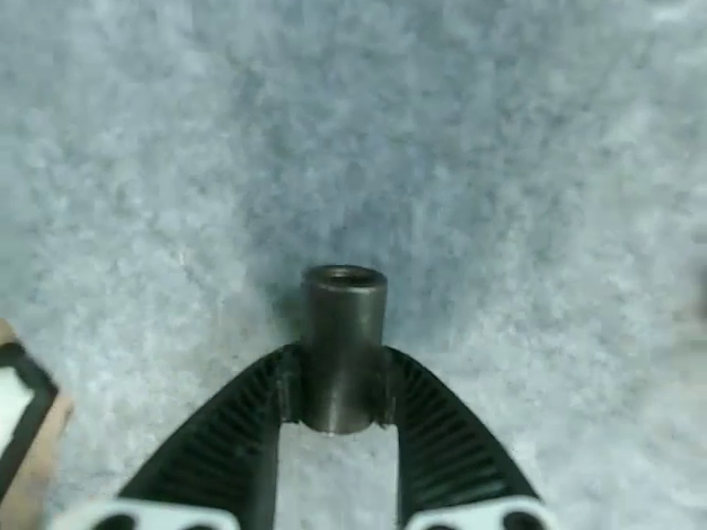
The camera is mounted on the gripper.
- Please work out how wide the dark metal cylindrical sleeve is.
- Around 18 mm, I'd say.
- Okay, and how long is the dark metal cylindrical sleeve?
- close to 38 mm
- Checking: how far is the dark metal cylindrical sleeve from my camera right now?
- Approximately 104 mm.
